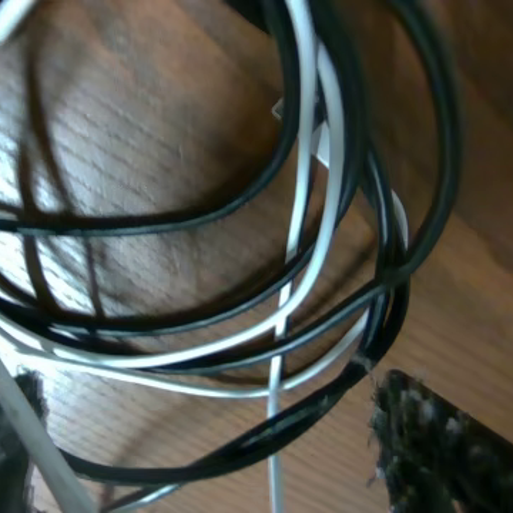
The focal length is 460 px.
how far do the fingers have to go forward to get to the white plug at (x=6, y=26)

57 mm.

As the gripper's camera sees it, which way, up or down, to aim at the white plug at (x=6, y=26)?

Up.

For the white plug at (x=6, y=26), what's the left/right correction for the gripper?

Left 49 mm.

